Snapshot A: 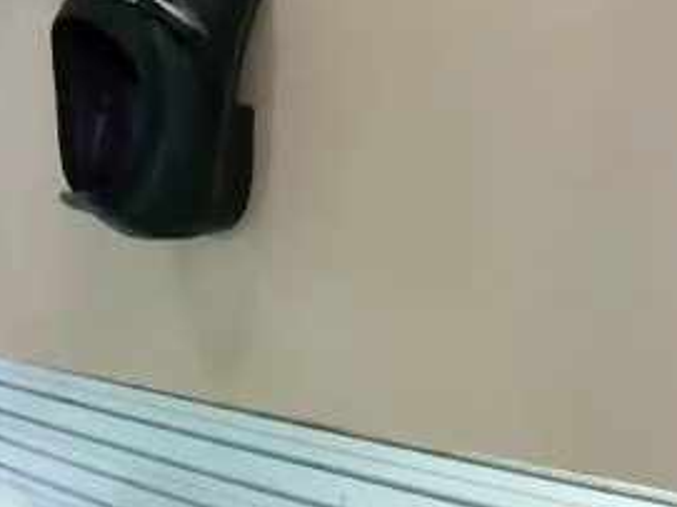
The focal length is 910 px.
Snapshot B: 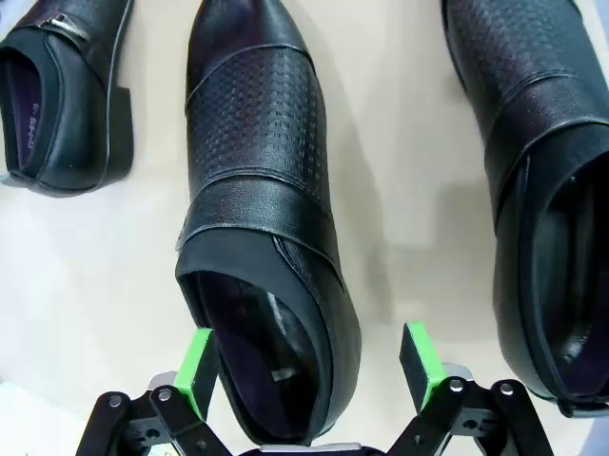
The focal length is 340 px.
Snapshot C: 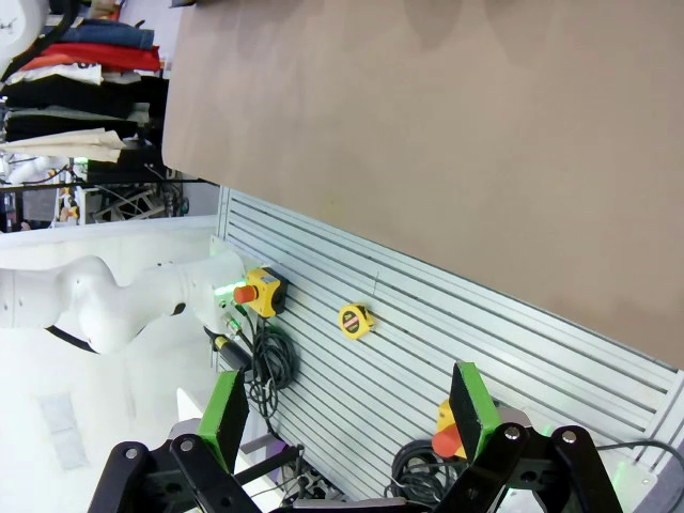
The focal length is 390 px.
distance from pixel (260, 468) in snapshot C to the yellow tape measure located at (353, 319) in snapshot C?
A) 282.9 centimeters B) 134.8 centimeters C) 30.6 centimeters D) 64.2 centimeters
C
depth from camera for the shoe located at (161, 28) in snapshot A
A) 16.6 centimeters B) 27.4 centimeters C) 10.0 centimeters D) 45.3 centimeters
D
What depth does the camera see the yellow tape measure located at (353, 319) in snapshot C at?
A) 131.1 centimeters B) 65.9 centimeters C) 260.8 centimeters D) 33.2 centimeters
B
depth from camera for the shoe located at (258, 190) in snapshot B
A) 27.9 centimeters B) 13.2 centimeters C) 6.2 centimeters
B
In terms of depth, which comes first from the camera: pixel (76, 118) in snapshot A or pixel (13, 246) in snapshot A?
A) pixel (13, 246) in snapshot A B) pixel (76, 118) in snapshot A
B
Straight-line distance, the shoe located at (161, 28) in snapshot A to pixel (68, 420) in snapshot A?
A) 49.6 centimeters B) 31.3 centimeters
A
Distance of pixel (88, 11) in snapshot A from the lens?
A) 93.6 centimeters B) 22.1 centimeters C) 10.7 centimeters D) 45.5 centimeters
D
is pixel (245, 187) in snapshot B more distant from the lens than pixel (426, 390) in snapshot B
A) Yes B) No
A
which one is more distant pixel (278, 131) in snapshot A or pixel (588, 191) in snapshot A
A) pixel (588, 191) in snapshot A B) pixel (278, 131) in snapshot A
B
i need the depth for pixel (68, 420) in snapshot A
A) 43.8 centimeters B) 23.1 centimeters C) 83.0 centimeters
C
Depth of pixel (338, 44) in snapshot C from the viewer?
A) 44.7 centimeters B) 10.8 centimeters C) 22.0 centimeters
A
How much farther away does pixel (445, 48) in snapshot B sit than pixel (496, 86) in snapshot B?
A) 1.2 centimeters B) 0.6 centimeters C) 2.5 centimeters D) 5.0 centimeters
D
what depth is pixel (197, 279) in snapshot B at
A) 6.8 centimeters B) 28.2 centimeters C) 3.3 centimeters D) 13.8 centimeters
D
